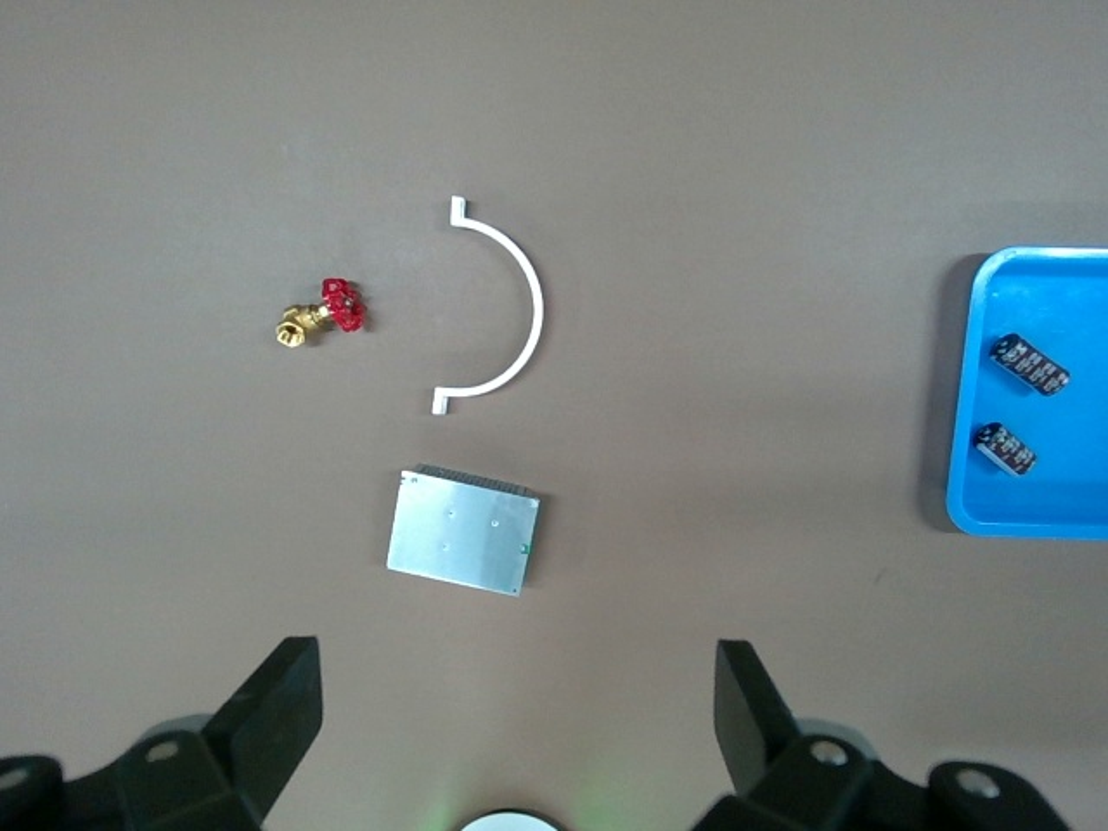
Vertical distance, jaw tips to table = 484 mm
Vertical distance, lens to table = 636 mm
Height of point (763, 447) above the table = 0 mm
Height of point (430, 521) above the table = 34 mm
